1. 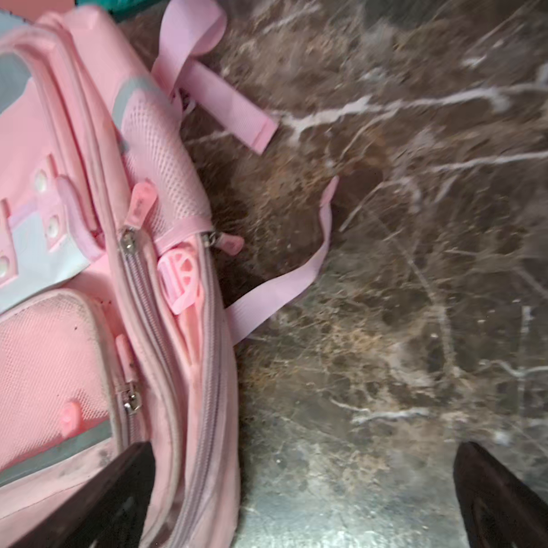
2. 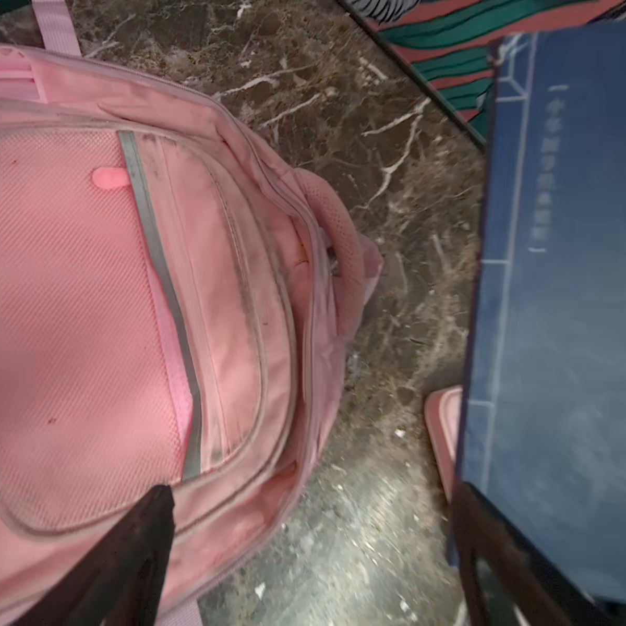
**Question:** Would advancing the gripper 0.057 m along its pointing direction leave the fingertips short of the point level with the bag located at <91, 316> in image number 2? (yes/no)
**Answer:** Yes.

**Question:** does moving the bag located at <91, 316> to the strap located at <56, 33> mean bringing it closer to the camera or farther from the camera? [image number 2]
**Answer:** farther

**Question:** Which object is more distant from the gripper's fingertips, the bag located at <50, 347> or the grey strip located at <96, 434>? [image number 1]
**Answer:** bag

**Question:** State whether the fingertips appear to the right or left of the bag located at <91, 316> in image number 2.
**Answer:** right

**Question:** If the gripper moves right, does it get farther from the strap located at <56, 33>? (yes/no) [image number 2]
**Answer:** Yes.

